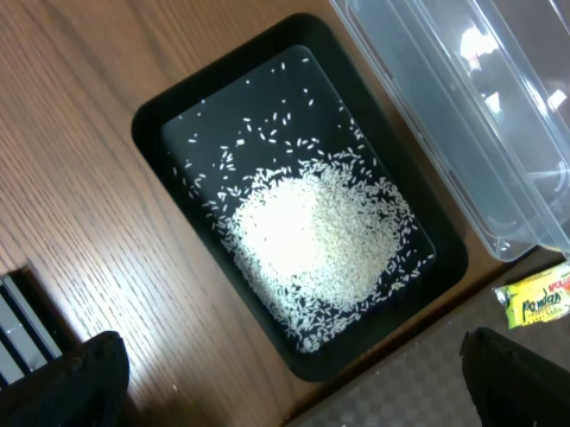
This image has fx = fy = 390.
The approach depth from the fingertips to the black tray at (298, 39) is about 31.4 centimetres.
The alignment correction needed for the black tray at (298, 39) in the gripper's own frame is 0.5 centimetres right and 6.1 centimetres up.
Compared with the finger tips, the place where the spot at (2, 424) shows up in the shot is lower.
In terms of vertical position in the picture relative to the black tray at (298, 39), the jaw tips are further down.
